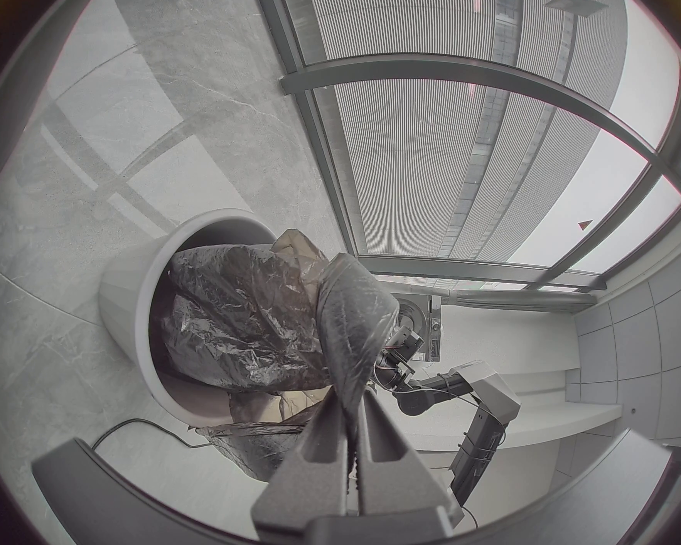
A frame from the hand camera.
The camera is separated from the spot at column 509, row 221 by 103.4cm.
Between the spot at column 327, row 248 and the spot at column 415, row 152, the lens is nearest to the spot at column 415, row 152.
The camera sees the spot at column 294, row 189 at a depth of 71.8cm.
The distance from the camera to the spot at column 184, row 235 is 11.9cm.
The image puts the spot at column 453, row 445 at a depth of 107.7cm.
